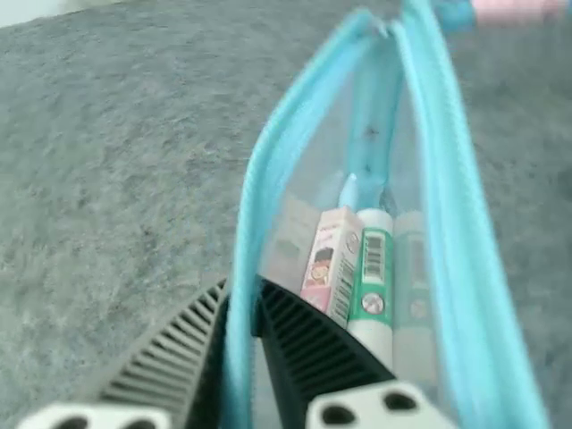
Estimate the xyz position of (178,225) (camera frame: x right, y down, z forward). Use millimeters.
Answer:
(-52, 3, 203)

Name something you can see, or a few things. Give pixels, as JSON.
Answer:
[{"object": "stationery", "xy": [349, 267]}]

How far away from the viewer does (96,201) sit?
21.1cm

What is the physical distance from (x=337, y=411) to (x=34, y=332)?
0.16 m

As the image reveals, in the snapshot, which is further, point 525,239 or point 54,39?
point 54,39

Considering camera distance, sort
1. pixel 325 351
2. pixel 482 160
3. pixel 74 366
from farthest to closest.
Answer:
1. pixel 482 160
2. pixel 74 366
3. pixel 325 351

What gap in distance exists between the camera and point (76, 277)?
19.3 centimetres

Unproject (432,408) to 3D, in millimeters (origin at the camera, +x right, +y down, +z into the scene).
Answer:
(26, 33, 71)

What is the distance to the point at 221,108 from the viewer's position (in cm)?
23.8

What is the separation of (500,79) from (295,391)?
243 mm

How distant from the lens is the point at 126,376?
0.08 metres

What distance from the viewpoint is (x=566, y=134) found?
0.734 feet

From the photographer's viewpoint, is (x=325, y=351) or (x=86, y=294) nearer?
(x=325, y=351)

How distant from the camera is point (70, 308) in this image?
0.609 feet

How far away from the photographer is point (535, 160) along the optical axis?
21.8 cm

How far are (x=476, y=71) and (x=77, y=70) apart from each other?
0.25 m

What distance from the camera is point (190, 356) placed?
9.0cm

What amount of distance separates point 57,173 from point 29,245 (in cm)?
4.2
